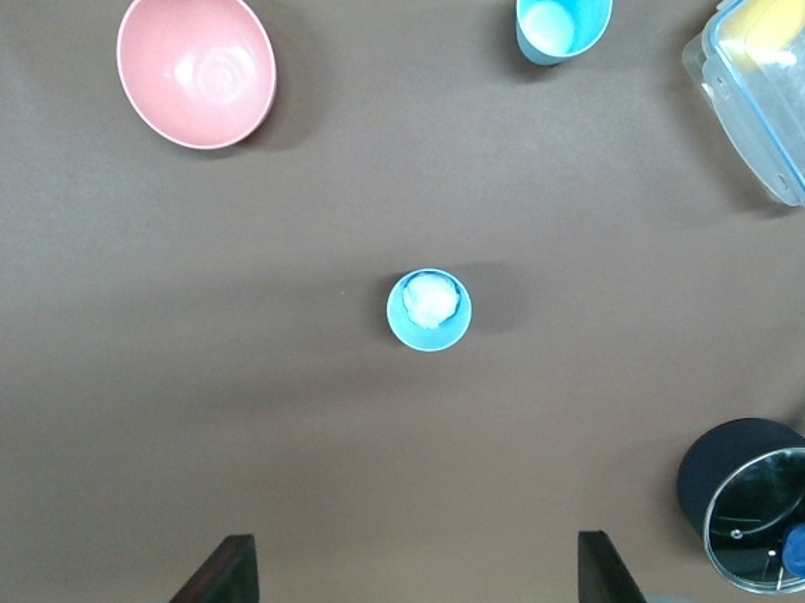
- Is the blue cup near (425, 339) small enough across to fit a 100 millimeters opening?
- Yep.
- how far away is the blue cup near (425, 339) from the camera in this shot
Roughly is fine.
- About 556 millimeters.
